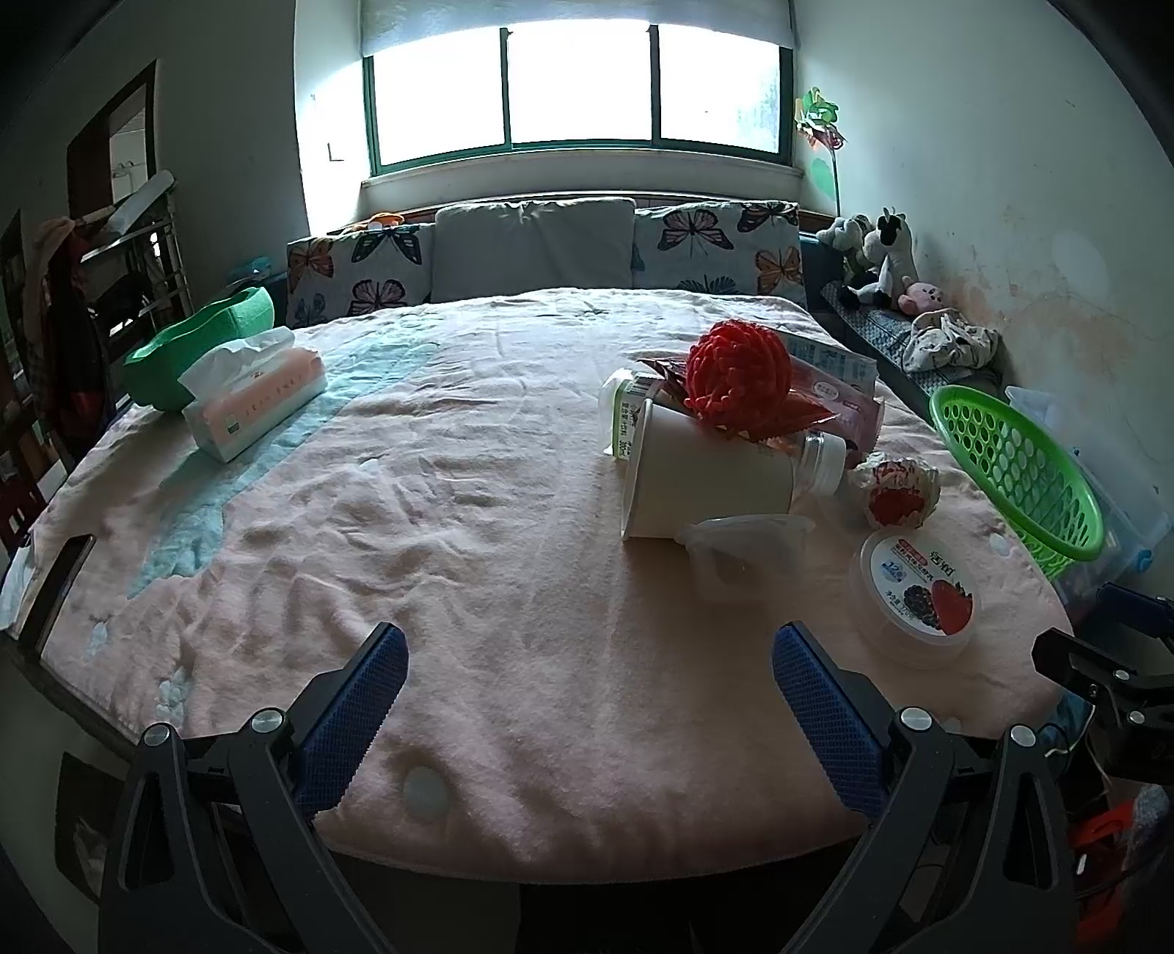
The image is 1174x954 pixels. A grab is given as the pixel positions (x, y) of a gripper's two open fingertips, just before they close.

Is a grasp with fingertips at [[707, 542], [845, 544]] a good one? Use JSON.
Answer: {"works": false, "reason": "slips"}

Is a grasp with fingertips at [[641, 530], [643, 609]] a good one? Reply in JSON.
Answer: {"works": false, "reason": "misses"}

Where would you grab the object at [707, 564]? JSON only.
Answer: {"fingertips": [[659, 564], [825, 556]]}

